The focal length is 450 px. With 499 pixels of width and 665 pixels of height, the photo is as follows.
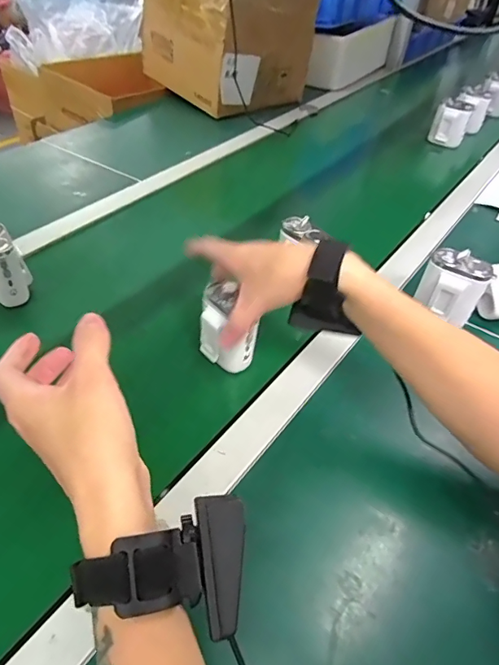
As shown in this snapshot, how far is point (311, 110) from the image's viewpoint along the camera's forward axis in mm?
1167

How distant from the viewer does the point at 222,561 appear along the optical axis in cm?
23.9

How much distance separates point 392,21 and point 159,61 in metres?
0.68

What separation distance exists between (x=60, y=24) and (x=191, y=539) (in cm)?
157.3

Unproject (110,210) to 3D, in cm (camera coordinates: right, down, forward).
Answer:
(-22.9, -19.6, 72.4)

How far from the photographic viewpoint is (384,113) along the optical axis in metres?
1.19

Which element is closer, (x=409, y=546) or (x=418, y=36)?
(x=409, y=546)

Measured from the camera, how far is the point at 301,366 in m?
0.50

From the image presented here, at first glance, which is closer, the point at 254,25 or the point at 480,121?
the point at 254,25

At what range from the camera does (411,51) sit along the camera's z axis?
1.59 metres

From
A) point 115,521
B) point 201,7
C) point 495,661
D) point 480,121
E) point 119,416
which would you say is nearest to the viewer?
point 115,521

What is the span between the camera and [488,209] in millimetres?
830

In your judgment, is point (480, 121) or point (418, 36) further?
point (418, 36)

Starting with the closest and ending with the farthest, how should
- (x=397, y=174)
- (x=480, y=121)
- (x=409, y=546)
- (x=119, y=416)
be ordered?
(x=119, y=416), (x=409, y=546), (x=480, y=121), (x=397, y=174)

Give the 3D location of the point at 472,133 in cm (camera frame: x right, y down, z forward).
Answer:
(50.5, -45.5, 111.5)

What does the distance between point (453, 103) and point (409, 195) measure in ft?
1.00

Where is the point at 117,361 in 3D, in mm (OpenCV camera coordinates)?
(-160, 36, 530)

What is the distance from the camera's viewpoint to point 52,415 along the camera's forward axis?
23.9cm

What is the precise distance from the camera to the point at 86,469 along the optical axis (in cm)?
22.5

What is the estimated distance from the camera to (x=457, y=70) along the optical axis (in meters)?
1.79

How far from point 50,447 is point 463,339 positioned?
31.9 centimetres

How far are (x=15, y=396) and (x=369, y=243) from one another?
1.21 meters

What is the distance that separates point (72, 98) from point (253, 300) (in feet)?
3.40
